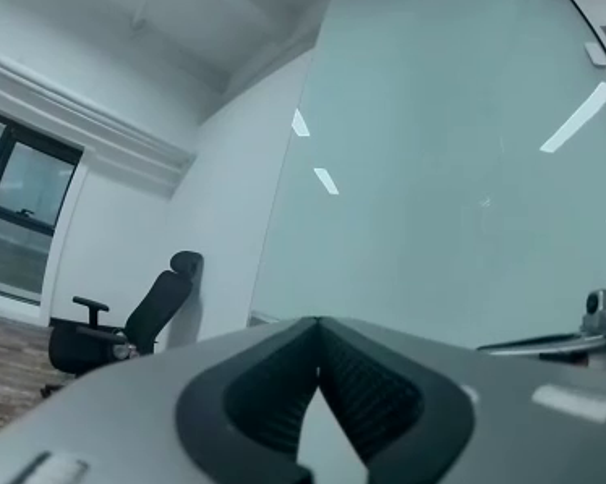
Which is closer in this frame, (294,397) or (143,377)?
(143,377)

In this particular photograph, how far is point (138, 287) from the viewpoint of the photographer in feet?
7.093

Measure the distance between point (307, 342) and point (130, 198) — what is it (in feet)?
8.455

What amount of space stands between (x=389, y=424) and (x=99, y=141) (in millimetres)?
2698

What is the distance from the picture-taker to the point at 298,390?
9.9 centimetres

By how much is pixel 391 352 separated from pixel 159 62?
3.018 m

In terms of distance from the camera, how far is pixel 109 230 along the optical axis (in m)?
1.948

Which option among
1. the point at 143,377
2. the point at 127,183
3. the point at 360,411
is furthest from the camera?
the point at 127,183

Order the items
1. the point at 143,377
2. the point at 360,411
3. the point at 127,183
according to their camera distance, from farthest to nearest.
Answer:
the point at 127,183, the point at 360,411, the point at 143,377

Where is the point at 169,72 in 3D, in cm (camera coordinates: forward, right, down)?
(201.0, -143.6, -170.7)

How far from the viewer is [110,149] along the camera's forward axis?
1.854m

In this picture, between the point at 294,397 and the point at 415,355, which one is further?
the point at 294,397

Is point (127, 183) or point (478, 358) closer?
point (478, 358)

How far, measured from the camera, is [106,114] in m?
1.634

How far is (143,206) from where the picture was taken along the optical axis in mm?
2145

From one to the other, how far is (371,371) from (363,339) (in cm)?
1.4

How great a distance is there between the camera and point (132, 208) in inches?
81.54

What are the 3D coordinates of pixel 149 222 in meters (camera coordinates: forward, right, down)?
(2.206, -1.497, -0.152)

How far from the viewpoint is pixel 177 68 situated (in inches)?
81.16

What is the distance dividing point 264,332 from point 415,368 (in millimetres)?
57

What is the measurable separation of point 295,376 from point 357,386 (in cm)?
2.5

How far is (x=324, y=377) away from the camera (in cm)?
10.8

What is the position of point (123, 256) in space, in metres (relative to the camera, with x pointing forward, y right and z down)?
(2.058, -1.670, 0.182)
